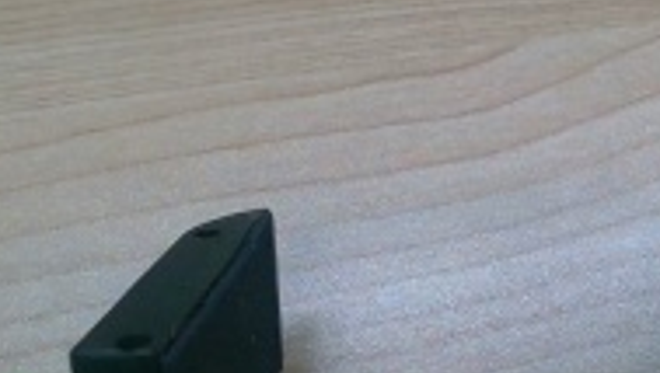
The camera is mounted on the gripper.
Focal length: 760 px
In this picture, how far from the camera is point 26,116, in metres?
0.135
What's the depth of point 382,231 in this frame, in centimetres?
11.5
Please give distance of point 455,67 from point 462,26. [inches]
0.4
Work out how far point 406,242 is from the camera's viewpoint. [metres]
0.114
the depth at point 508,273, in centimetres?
10.9
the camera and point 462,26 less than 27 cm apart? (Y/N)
Y
